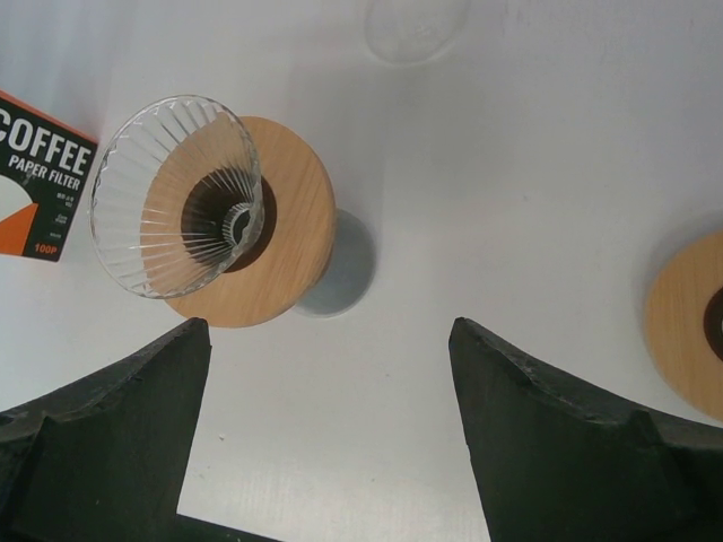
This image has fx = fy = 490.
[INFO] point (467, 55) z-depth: 39 cm.
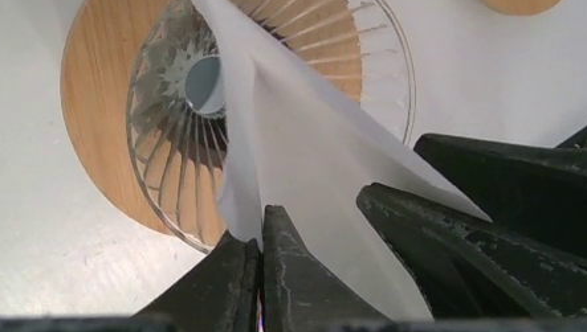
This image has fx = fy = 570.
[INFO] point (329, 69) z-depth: 23 cm.
